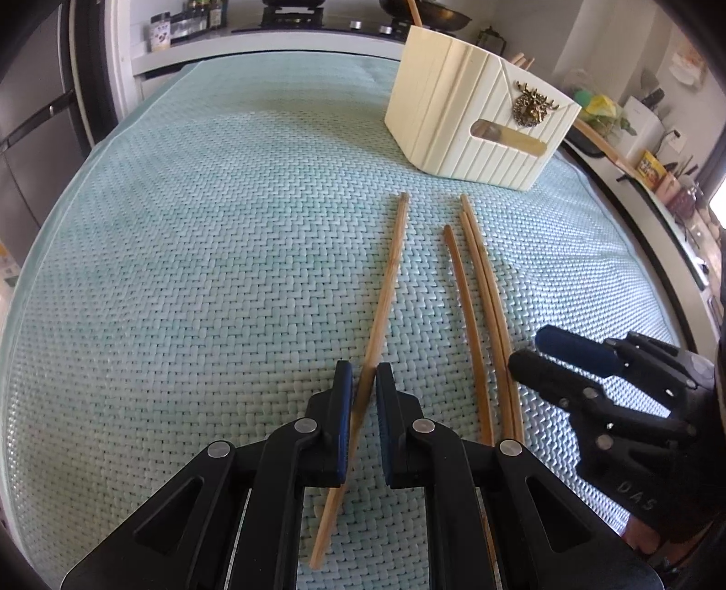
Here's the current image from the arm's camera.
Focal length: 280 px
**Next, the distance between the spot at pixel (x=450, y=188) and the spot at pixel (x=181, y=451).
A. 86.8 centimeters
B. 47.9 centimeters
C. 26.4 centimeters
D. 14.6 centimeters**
C

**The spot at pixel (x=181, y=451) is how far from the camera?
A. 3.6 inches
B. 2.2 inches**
A

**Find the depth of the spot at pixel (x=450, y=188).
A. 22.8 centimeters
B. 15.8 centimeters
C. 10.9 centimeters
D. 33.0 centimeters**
A

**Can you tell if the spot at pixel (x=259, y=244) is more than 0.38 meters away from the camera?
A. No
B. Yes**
A

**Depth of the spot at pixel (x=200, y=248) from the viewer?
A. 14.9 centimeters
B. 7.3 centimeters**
A

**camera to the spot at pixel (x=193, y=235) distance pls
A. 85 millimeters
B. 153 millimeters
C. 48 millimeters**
B

